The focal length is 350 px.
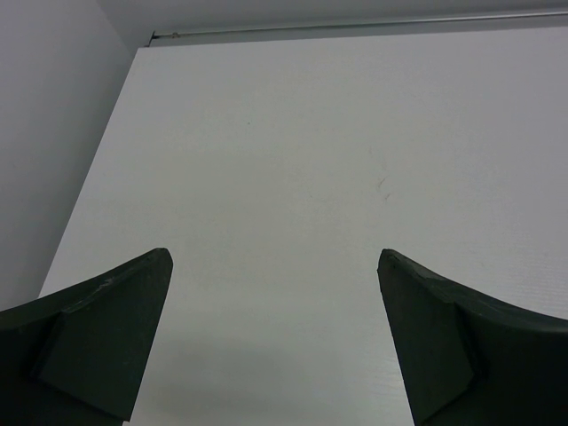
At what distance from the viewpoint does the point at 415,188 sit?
0.343 m

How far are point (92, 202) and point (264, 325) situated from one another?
9.96 inches

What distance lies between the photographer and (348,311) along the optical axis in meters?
0.305

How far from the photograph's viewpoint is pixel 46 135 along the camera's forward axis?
1.534ft

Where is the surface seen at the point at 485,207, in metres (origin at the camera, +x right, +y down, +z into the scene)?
(0.187, -0.010, 0.324)

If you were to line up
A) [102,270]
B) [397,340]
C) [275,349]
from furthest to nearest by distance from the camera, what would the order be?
[102,270] > [275,349] > [397,340]

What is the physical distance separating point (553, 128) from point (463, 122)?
84 mm

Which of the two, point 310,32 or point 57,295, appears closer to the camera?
point 57,295

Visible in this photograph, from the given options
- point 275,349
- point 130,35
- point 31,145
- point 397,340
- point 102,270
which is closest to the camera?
point 397,340

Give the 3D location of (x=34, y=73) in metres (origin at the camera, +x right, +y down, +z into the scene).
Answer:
(-0.328, -0.188, 0.445)

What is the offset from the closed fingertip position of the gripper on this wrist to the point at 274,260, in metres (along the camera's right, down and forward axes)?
(-0.005, 0.025, 0.186)

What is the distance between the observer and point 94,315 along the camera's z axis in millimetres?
92

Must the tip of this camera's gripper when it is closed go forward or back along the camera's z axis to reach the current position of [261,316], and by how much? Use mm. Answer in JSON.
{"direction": "forward", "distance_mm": 166}

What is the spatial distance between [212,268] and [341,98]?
244 mm

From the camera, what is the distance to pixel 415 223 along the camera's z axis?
1.077ft

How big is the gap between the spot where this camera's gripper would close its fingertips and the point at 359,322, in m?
0.181

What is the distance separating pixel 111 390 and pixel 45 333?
0.037 m

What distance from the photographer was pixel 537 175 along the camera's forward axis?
329 millimetres

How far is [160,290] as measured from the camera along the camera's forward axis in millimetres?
139

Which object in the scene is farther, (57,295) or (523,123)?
(523,123)

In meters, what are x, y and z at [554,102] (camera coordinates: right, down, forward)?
(0.281, -0.121, 0.359)

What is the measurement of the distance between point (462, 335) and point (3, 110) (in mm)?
528

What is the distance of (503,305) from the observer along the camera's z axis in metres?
0.084

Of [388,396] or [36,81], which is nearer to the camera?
[388,396]

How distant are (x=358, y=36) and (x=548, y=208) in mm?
310

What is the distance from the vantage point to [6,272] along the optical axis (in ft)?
1.403

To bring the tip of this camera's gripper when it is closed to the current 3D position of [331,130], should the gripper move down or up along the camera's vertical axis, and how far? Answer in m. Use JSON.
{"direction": "up", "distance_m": 0.115}
